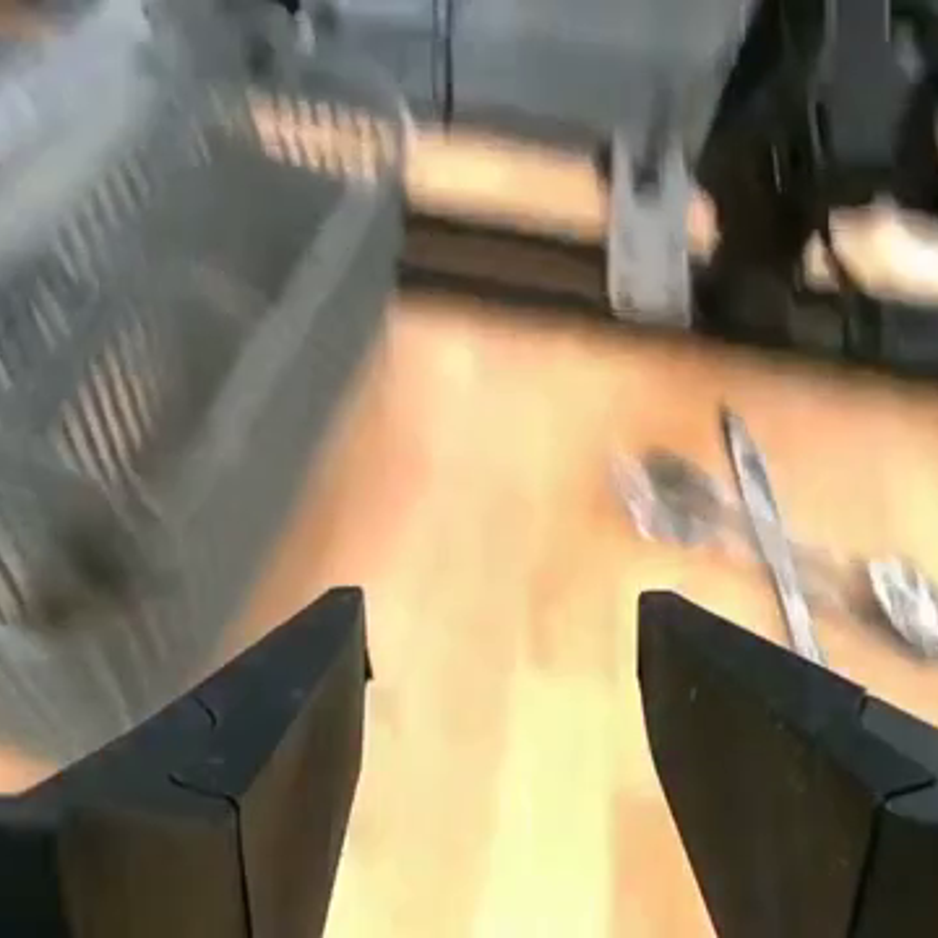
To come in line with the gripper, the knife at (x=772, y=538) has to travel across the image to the left.
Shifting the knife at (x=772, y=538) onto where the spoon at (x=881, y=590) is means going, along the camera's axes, 2 inches to the right, 1 inch down and 1 inch back.
